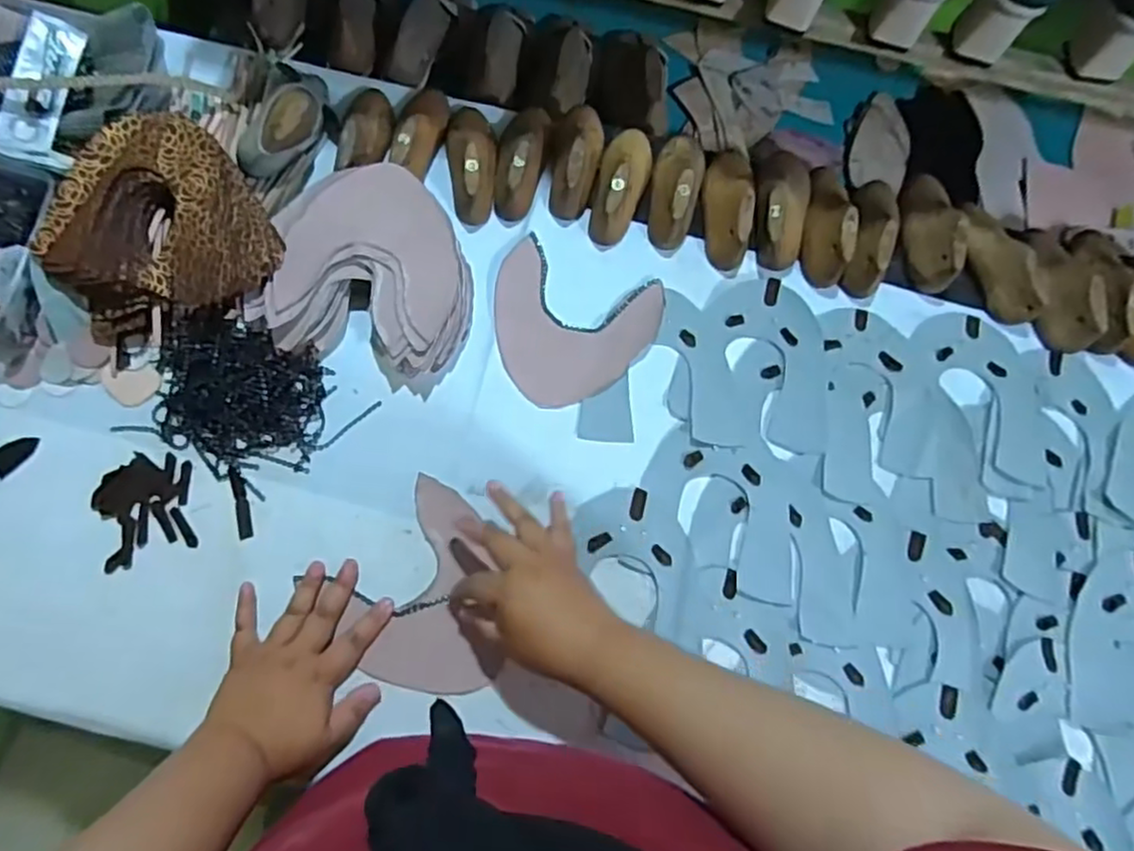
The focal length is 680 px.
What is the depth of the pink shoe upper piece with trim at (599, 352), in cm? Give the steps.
Edge pixels: (534, 235), (534, 405)
True size: about 16.8 cm
Size in pixels = 405 - 235 = 170 px
Depth = focal length * true size / size in pixels = 680 * 16.8 / 170 = 67.2 cm
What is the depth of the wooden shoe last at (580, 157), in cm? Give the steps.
Edge pixels: (588, 106), (560, 221)
True size: about 12.3 cm
Size in pixels = sqrt((588 - 560)^2 + (221 - 106)^2) = 118 px
Depth = focal length * true size / size in pixels = 680 * 12.3 / 118 = 70.9 cm
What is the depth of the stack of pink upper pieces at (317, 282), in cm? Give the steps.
Edge pixels: (390, 163), (391, 386)
True size: about 21.2 cm
Size in pixels = sqrt((391 - 390)^2 + (386 - 163)^2) = 223 px
Depth = focal length * true size / size in pixels = 680 * 21.2 / 223 = 64.6 cm
